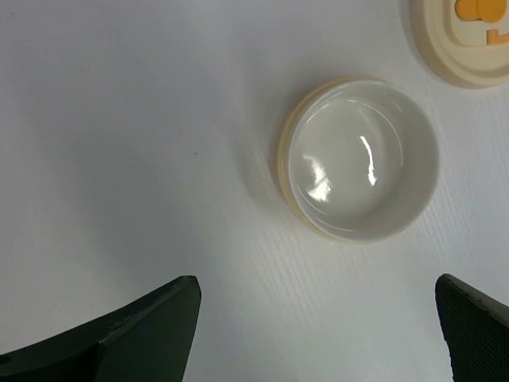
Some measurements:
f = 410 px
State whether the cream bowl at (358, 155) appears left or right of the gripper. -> right
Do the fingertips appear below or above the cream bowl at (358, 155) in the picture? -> below
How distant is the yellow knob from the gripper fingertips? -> around 28.2 cm
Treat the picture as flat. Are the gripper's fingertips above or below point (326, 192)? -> below
